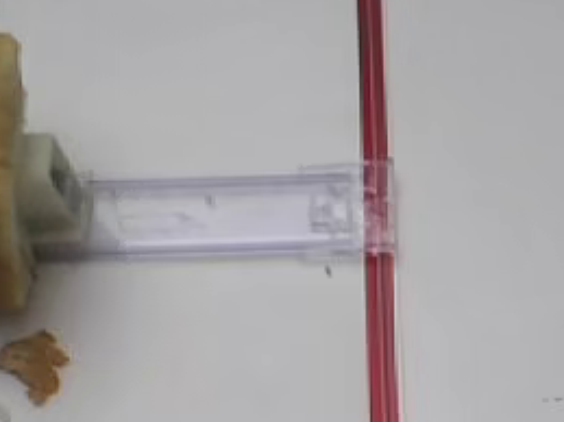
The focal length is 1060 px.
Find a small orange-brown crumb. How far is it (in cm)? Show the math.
Pixel: (33, 357)
Opposite edges: (14, 341), (59, 386)
Size in pixels = √((59 − 14)² + (386 − 341)²) = 64 px
Physical size ≈ 2.4 cm
Depth = focal length × physical size / size in pixels = 1060 × 2.4 / 64 = 39.8 cm
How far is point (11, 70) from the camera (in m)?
0.336
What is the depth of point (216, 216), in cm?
40.3
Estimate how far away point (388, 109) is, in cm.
42.1
